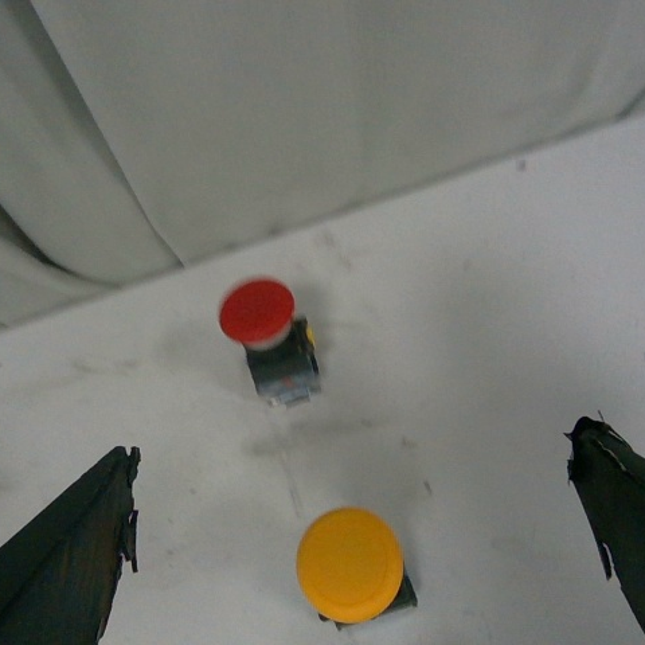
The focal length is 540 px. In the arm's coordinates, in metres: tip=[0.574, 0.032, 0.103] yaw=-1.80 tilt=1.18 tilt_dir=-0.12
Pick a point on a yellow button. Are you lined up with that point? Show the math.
Yellow button: at (350, 556)
Where the gripper would land if lowered vertically: (385, 575)
Error right in the picture ≈ -0.012 m
Error up in the picture ≈ 0.006 m
Picture right, in the arm's axes = (cos(yaw), sin(yaw)) = (cos(-1.80), sin(-1.80)) = (-0.227, -0.974)
Picture up, in the arm's axes = (-sin(yaw), cos(yaw)) = (0.974, -0.227)
Move = error right * picture right + error up * picture up = -0.012 * (-0.227, -0.974) + 0.006 * (0.974, -0.227) = (0.009, 0.010) m
Goal = tip + move = (0.574, 0.032) + (0.009, 0.010) = (0.583, 0.042) m
Distance to move = sqrt(0.009^2 + 0.010^2) = 0.013 m
Lined up (within 0.02 m)? 0.013 < 0.02, so yes
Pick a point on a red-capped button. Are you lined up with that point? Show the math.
Red-capped button: at (257, 309)
Where the gripper would land if lowered vertically: (385, 575)
Error right in the picture ≈ -0.049 m
Error up in the picture ≈ 0.122 m
Picture right, in the arm's axes = (cos(yaw), sin(yaw)) = (cos(-1.80), sin(-1.80)) = (-0.227, -0.974)
Picture up, in the arm's axes = (-sin(yaw), cos(yaw)) = (0.974, -0.227)
Move = error right * picture right + error up * picture up = -0.049 * (-0.227, -0.974) + 0.122 * (0.974, -0.227) = (0.130, 0.020) m
Goal = tip + move = (0.574, 0.032) + (0.130, 0.020) = (0.704, 0.052) m
Distance to move = sqrt(0.130^2 + 0.020^2) = 0.132 m
Lined up (within 0.02 m)? 0.132 >= 0.02, so no
